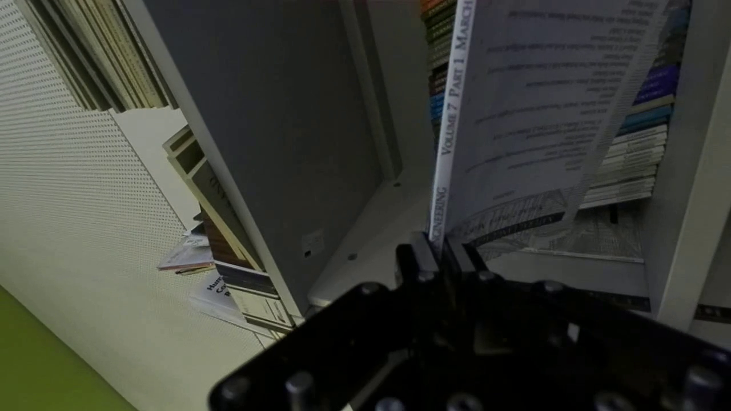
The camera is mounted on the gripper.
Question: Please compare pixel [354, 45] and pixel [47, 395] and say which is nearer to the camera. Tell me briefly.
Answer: Pixel [354, 45], by the look of it.

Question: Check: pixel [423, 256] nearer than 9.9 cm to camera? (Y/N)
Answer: N

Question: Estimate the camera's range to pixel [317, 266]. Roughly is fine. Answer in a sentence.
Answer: I'd estimate 56 cm.

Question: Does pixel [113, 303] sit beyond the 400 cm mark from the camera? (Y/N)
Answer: N

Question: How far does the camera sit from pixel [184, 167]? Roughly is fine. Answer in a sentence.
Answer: The camera is 41 cm from pixel [184, 167].

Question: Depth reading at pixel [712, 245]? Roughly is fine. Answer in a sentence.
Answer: I'd say 30 cm.

